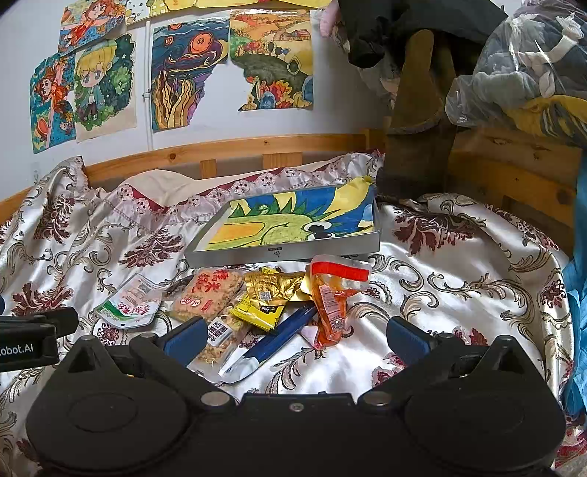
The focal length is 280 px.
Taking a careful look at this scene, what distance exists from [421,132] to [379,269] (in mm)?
256

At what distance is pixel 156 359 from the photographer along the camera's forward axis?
0.068 m

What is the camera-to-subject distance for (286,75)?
0.773 m

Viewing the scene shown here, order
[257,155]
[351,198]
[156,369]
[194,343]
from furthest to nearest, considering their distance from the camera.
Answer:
[257,155] → [351,198] → [194,343] → [156,369]

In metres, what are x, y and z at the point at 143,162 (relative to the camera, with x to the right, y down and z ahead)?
(-0.462, -0.241, 0.746)

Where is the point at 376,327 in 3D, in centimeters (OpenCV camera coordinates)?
(9.5, 10.1, 29.5)

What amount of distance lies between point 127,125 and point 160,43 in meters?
0.294

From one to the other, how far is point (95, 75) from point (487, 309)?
3.919ft

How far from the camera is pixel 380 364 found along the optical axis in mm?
242

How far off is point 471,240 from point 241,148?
664mm

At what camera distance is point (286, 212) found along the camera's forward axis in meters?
0.635

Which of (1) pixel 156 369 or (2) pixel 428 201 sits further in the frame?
(2) pixel 428 201

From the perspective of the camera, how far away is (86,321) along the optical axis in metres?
0.324

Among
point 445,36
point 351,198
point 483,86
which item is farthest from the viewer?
point 351,198

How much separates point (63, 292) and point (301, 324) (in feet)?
1.295

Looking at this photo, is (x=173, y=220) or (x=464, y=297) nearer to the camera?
(x=464, y=297)

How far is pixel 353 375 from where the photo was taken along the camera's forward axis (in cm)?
24.0

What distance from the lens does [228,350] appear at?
0.923ft

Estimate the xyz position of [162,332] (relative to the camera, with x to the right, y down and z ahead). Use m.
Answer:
(-0.173, 0.122, 0.321)

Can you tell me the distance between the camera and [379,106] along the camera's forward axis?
83.9 cm

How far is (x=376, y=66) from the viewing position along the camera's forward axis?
566 millimetres

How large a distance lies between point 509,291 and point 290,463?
380 millimetres
